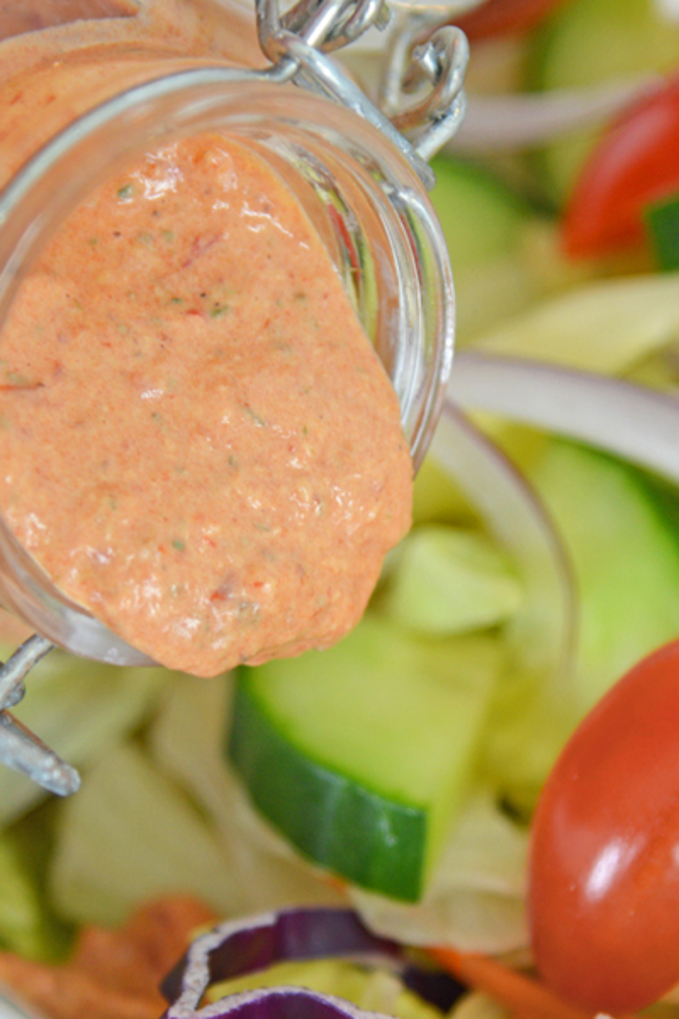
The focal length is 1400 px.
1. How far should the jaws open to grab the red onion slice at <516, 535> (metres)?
0.006 meters
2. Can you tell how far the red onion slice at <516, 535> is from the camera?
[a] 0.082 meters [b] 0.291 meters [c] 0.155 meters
c
